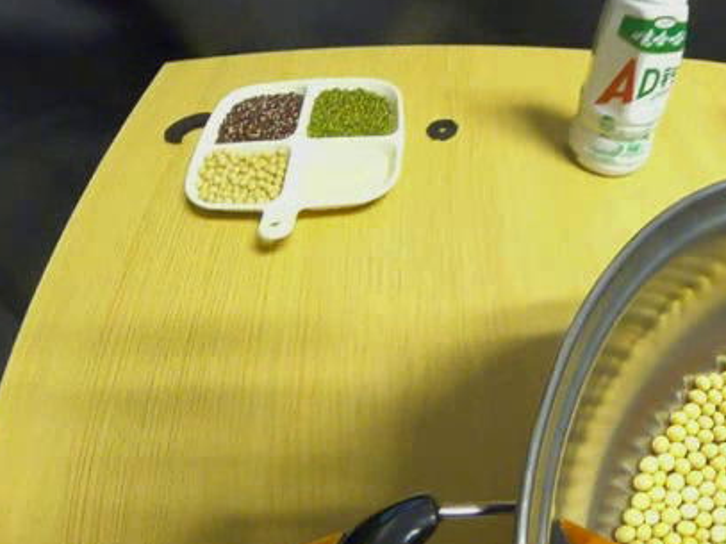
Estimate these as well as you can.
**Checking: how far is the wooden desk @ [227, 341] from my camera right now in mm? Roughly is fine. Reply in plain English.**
I'd say 333 mm.

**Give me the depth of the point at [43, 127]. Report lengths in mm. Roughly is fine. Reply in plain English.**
Its depth is about 627 mm.

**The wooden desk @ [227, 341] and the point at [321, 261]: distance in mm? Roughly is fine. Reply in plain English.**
Just about 86 mm.

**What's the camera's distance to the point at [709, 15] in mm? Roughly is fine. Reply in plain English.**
Its depth is about 540 mm.

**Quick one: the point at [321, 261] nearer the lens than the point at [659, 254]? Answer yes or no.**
no

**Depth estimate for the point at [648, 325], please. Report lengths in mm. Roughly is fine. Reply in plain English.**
Approximately 170 mm.

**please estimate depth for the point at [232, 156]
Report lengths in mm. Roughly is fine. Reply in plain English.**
Looks like 423 mm.

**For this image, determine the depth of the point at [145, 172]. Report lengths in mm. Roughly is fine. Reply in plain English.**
That's 445 mm.

